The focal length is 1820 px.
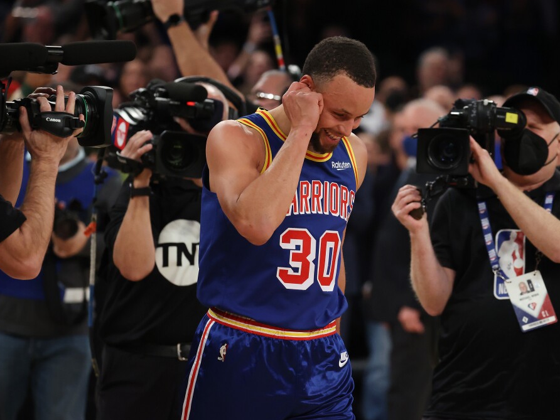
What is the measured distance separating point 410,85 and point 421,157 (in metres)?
13.7

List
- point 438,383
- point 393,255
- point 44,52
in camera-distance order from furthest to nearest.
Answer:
point 393,255 → point 438,383 → point 44,52

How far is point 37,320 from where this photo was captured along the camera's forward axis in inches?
365

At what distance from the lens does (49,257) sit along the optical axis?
9.45m

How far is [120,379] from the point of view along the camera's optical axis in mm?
7655

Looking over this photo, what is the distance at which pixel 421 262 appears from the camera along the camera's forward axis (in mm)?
7327

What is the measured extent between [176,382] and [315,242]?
5.08ft

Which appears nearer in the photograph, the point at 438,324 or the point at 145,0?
the point at 438,324

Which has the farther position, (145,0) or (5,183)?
(145,0)

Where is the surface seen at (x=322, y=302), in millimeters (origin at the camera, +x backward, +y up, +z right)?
(-6342, -322, 148)

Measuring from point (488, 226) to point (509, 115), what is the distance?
471 mm

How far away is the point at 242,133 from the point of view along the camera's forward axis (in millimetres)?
6217

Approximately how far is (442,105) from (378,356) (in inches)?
81.3

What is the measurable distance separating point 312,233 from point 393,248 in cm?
574

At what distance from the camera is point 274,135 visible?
6337 mm

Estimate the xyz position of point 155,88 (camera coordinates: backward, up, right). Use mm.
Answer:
(-7865, 526, -538)

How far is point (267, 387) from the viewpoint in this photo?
20.1ft

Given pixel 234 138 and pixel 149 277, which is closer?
pixel 234 138

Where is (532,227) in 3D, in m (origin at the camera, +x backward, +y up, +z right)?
(-6.99, -0.07, 0.97)

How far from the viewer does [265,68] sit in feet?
53.5

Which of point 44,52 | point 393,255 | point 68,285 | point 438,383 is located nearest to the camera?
point 44,52

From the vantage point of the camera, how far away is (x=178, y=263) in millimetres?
7714

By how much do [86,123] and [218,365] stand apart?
992 mm
